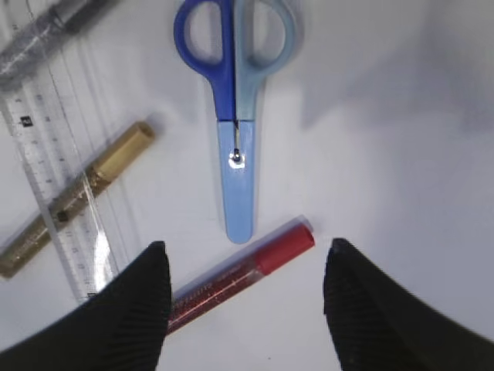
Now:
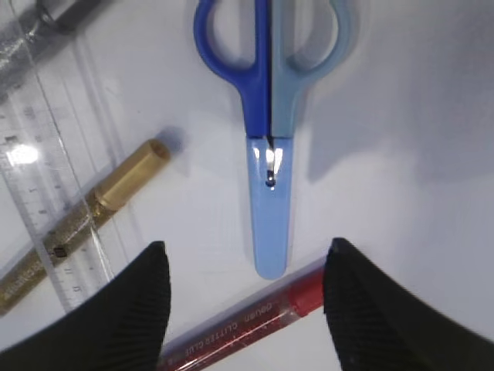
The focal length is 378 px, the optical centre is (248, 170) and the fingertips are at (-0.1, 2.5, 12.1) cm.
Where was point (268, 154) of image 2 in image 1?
[234, 134]
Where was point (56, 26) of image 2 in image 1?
[65, 28]
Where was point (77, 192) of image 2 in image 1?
[78, 165]
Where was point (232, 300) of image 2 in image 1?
[207, 262]
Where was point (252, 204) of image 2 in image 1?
[222, 178]
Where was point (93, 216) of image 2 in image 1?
[91, 186]
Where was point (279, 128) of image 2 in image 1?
[242, 112]
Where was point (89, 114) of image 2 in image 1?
[89, 100]
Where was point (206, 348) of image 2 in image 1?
[185, 306]
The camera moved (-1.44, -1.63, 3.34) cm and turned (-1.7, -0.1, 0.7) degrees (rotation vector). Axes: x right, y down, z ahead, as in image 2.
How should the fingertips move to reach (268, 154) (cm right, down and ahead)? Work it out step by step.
In image 1: (234, 134)
Lens distortion: small
Without the rotation = (234, 134) rotated by (1.7, 0.1, -0.7) degrees = (234, 123)
Shift in x = 234 - 268 = -34 px
Pixels from centre = 234 - 248 = -14 px
Depth = (focal length × move right - pixels from centre × move ahead) / shift = (378 × (-1.44) - (-14) × 3.34) / (-34) = (-544.32 - (-46.76)) / (-34) = -497.56 / (-34) = 14.6 cm
Right of the camera = (x - centre x) × depth / focal length = (268 - 248) × 14.6 / 378 = 0.8 cm
Down from the camera = (y - centre y) × depth / focal length = (154 - 170) × 14.6 / 378 = -0.6 cm
Offset = (right, down, depth) - fingertips = (0.8, -0.6, 14.6) - (-0.1, 2.5, 12.1) = (0.9, -3.1, 2.5) cm
Is that point where the fingertips would close? no
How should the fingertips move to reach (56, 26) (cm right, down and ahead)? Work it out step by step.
In image 1: (65, 28)
Lens distortion: small
Without the rotation = (65, 28) rotated by (1.7, 0.1, -0.7) degrees = (62, 17)
Shift in y = 17 - 26 = -9 px, too small to triangulate
Estimated depth ≈ 12.9 cm
Right of the camera = (x - centre x) × depth / focal length = (56 - 248) × 12.9 / 378 = -6.6 cm
Down from the camera = (y - centre y) × depth / focal length = (26 - 170) × 12.9 / 378 = -4.9 cm
Offset = (right, down, depth) - fingertips = (-6.6, -4.9, 12.9) - (-0.1, 2.5, 12.1) = (-6.5, -7.4, 0.8) cm
Is that point where the fingertips would close? no
